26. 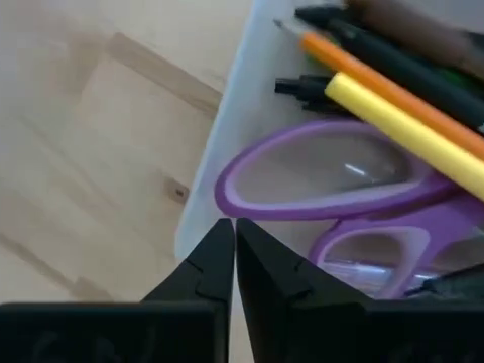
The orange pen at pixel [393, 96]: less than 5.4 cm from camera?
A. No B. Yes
A
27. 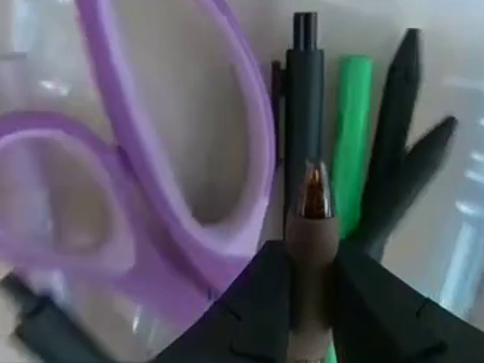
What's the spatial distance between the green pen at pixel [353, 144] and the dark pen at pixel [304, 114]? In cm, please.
1.7 cm.
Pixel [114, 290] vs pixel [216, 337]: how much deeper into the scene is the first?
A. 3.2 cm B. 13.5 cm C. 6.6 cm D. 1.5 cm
C
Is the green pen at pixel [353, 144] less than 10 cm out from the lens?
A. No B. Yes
A
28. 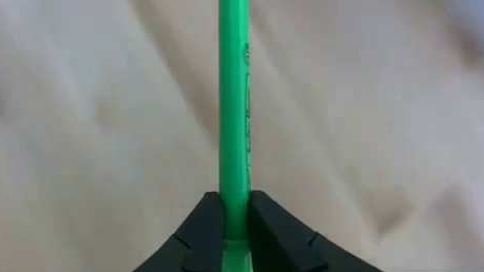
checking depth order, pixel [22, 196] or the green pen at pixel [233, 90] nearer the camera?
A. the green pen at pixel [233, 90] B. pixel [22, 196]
A
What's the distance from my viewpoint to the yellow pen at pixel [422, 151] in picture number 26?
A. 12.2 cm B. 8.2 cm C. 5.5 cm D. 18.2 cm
A
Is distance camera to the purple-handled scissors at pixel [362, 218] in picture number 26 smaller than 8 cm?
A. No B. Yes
A
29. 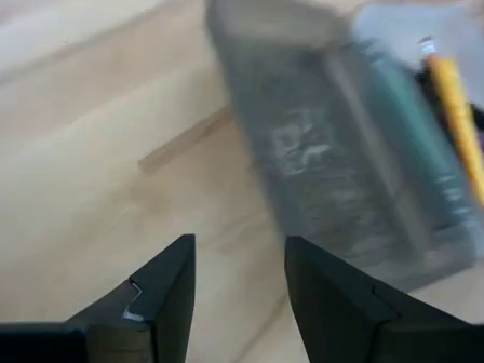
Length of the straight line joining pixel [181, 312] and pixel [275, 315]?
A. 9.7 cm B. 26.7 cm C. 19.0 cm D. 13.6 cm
D
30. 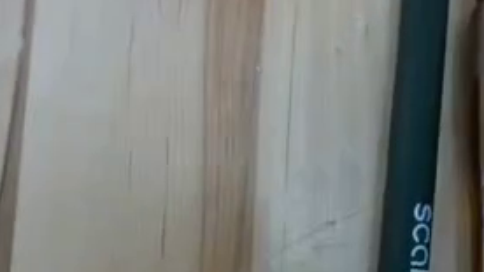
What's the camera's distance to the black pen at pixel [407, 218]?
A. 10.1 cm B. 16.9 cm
A
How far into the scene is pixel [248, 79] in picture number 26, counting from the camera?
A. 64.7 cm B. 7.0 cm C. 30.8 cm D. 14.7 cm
D
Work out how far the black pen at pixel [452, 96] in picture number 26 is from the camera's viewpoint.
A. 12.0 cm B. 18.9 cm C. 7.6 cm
A
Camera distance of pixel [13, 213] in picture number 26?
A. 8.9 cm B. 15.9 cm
B
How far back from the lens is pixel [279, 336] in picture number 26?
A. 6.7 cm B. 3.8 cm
A
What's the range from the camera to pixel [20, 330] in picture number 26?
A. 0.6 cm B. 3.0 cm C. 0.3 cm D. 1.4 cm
B
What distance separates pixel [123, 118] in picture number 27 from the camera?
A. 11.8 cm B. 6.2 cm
A
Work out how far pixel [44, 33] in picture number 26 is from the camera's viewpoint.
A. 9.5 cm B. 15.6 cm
B
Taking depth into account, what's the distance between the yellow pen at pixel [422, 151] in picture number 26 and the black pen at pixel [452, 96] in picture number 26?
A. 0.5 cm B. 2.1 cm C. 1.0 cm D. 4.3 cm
B
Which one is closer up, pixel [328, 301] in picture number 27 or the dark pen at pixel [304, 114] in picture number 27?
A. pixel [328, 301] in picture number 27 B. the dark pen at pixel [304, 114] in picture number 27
A
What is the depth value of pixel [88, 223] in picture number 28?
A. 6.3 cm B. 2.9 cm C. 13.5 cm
C
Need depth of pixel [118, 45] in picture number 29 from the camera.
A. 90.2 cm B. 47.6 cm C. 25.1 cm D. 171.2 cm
C
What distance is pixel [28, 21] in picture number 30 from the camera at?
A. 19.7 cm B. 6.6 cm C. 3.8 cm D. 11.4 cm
D
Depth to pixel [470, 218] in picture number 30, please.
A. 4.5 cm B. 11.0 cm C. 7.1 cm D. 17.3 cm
B
